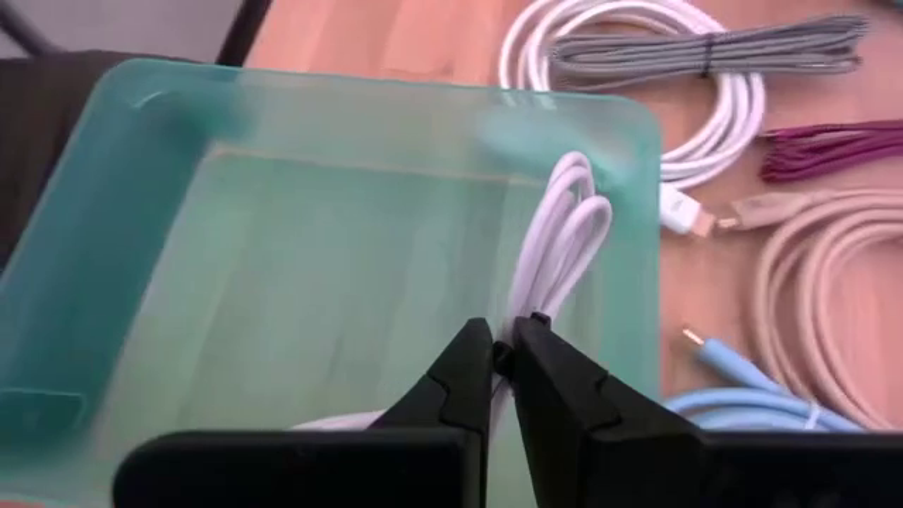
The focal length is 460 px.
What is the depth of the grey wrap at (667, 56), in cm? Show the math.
Physical size ≈ 16.3 cm
Opposite edges: (551, 64), (856, 44)
Size in pixels = √((856 − 551)² + (64 − 44)²) = 306 px
Depth = focal length × physical size ÷ size in pixels = 460 × 16.3 ÷ 306 = 24.5 cm
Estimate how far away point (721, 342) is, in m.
0.216
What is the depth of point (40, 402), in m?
0.199
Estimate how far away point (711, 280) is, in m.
0.227
